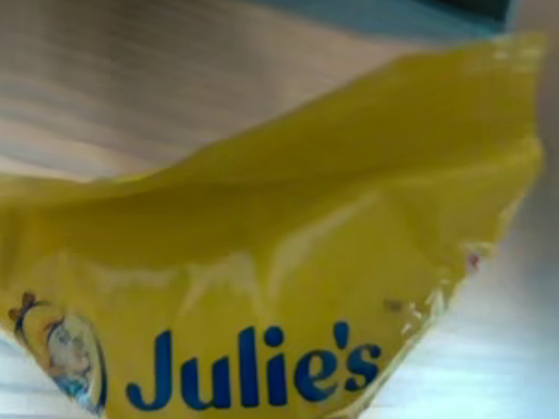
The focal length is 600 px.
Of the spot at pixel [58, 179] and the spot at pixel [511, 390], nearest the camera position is the spot at pixel [58, 179].
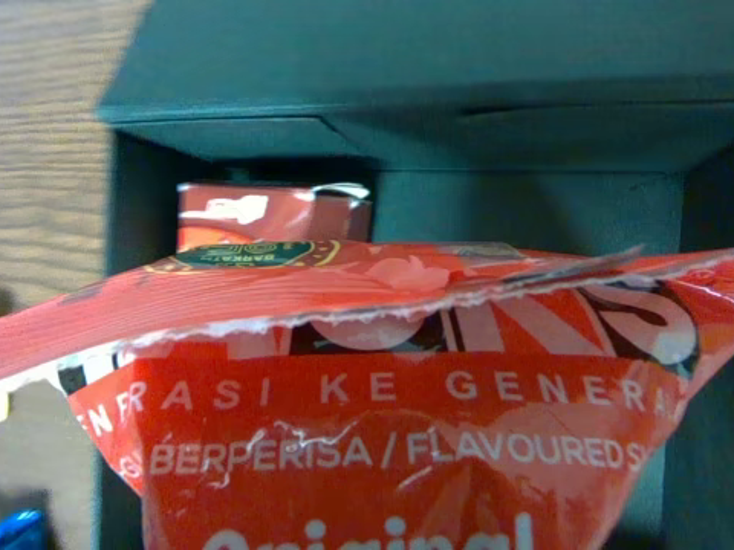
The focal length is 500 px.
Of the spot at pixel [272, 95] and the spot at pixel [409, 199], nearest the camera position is the spot at pixel [272, 95].
